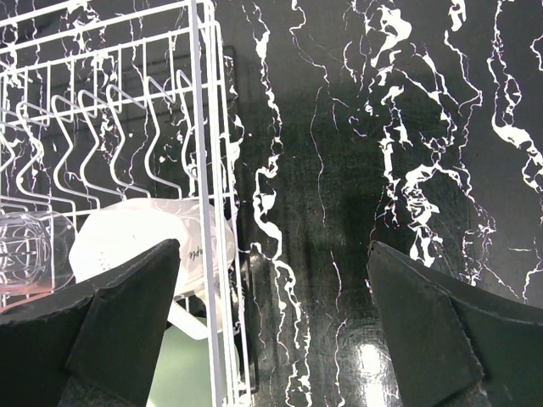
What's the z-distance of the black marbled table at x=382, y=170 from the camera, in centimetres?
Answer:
29.5 cm
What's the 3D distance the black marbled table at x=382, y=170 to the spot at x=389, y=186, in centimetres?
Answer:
1.6 cm
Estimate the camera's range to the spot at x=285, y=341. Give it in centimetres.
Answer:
30.4 cm
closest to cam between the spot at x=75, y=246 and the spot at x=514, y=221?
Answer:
The spot at x=75, y=246
